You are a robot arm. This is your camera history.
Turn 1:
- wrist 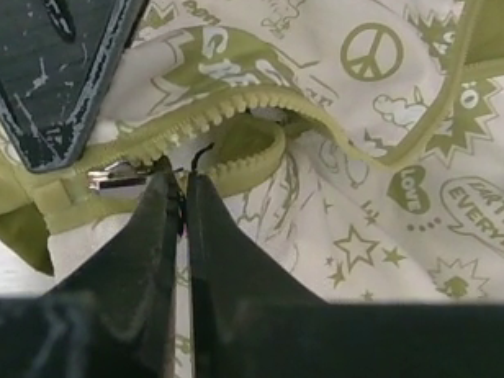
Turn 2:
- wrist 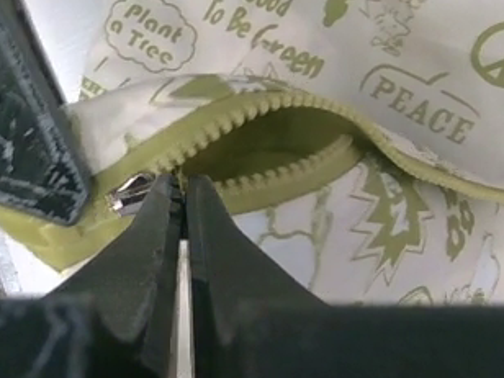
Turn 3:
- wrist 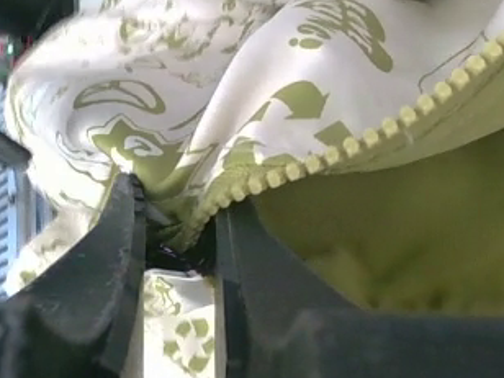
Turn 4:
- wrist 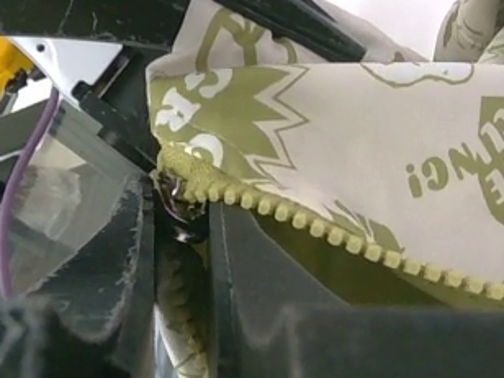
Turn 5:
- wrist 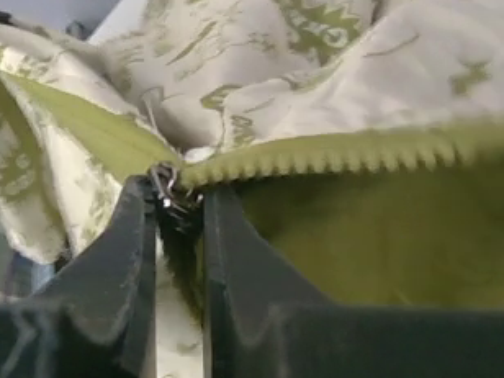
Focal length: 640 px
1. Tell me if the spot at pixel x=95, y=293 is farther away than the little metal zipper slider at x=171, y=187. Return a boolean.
false
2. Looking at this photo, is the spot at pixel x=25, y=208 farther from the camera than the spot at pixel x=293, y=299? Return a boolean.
true
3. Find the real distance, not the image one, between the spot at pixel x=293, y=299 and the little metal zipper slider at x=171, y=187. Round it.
roughly 5cm
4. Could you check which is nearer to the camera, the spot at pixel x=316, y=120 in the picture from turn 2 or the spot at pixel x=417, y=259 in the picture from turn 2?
the spot at pixel x=316, y=120 in the picture from turn 2
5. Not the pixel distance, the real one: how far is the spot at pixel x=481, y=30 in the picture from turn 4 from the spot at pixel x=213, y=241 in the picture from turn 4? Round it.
roughly 15cm
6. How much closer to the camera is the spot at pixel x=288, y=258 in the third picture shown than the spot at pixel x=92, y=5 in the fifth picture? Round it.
78cm
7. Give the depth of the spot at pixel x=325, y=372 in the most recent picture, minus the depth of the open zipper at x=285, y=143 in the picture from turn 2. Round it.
-16cm
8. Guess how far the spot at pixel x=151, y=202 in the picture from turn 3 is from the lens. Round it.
roughly 13cm
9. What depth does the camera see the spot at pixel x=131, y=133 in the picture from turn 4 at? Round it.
roughly 40cm
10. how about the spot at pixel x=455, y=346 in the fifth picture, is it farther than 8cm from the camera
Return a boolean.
false
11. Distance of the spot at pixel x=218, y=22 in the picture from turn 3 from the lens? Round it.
roughly 25cm
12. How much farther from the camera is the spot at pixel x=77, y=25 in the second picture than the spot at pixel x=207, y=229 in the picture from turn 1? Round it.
25cm
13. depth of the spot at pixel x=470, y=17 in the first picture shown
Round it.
roughly 36cm
